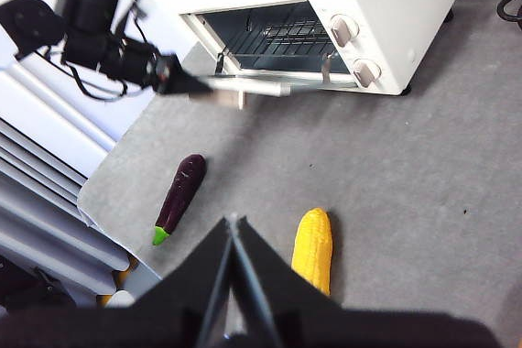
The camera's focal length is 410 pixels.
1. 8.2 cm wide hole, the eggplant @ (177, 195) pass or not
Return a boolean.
true
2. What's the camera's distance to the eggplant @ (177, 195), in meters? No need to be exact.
roughly 0.68 m
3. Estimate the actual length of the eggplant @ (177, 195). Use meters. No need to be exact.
roughly 0.17 m
